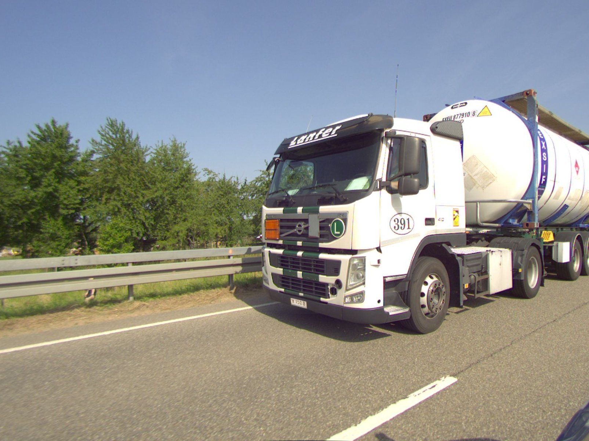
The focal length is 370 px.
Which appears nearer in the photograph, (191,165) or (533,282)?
(533,282)

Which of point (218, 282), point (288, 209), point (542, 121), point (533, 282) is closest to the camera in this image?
point (288, 209)

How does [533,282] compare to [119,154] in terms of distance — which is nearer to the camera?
[533,282]

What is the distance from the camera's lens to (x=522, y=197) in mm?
6679

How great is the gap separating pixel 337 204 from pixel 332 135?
1.08 metres

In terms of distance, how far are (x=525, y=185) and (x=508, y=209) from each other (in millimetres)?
564

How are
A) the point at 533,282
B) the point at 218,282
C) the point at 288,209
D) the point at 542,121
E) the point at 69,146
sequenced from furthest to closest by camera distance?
1. the point at 69,146
2. the point at 218,282
3. the point at 542,121
4. the point at 533,282
5. the point at 288,209

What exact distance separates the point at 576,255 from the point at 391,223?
23.8 ft

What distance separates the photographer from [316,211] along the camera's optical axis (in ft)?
17.4

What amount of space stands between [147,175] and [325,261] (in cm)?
3341

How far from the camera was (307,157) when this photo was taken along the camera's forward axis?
5.93 meters

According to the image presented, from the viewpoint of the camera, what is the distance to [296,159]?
248 inches

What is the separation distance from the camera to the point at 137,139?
3403cm

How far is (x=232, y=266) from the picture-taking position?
744cm

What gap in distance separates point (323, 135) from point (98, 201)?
36925mm

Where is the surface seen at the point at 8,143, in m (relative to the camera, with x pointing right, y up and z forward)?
(-27.42, 7.15, 35.98)

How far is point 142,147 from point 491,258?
33846 millimetres

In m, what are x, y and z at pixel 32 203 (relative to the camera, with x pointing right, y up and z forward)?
(-22.43, 1.42, 32.17)

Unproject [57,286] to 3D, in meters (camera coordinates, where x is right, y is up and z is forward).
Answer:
(-3.55, -0.95, 5.62)

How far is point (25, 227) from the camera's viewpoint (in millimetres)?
37885

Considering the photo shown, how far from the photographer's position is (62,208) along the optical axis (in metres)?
33.7

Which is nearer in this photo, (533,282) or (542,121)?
(533,282)

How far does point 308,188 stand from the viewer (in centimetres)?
559
